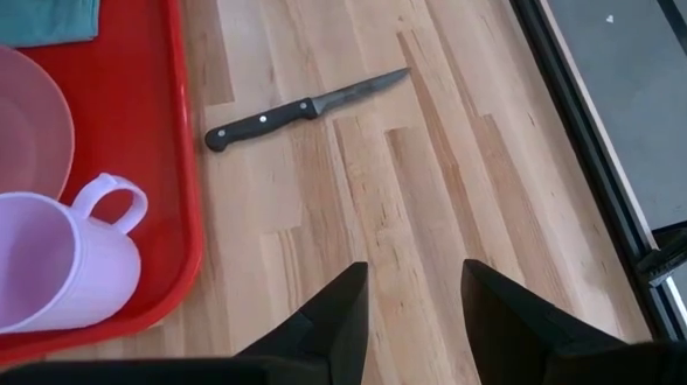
fingertip plane to the mug at column 41, row 274 ... 154 millimeters
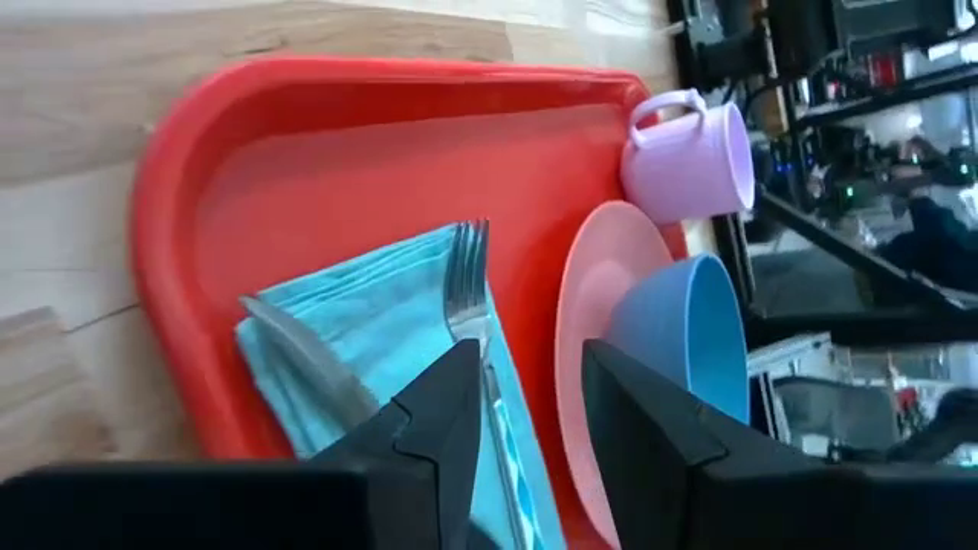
fingertip plane to the pink mug at column 688, row 165 ... 290 millimeters
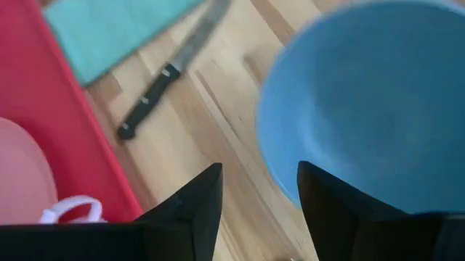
fingertip plane to the teal cloth at column 102, row 28 ... 215 millimeters
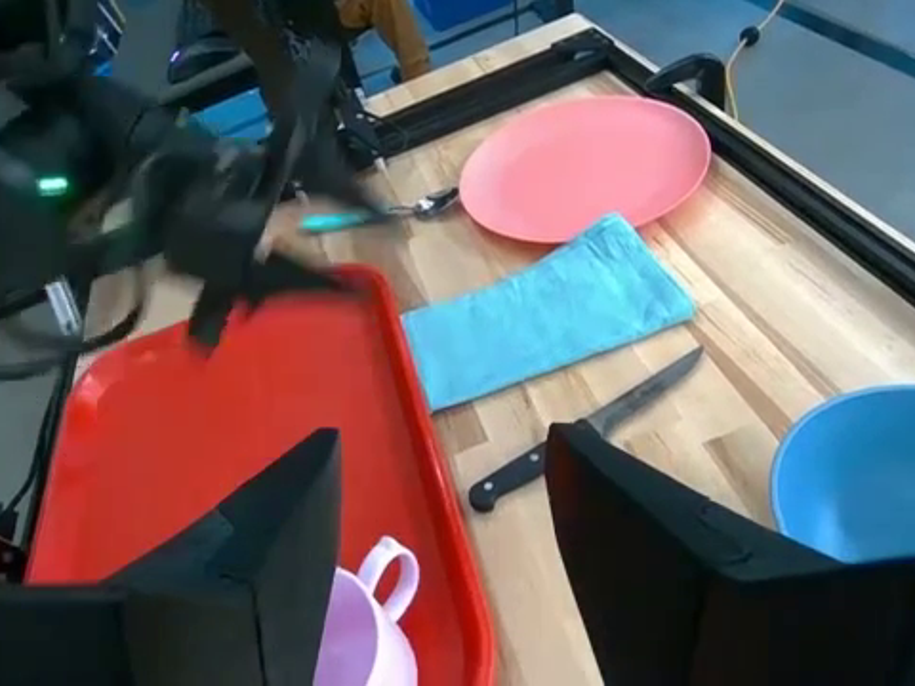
fingertip plane to the blue round bowl at column 877, row 460 ... 212 millimeters
